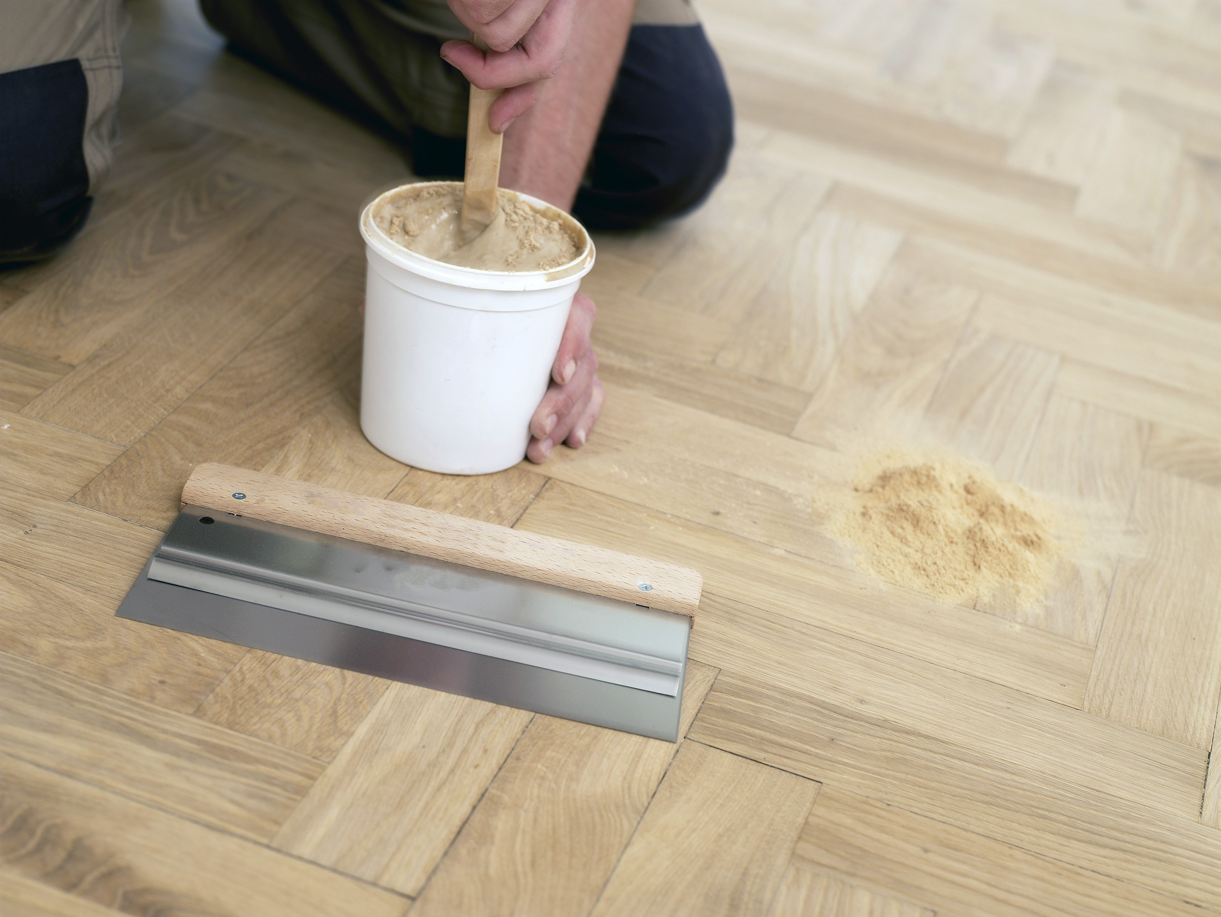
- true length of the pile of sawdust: 5.0 inches.
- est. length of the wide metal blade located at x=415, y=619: 10.8 inches.
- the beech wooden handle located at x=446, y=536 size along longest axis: 10.6 inches.
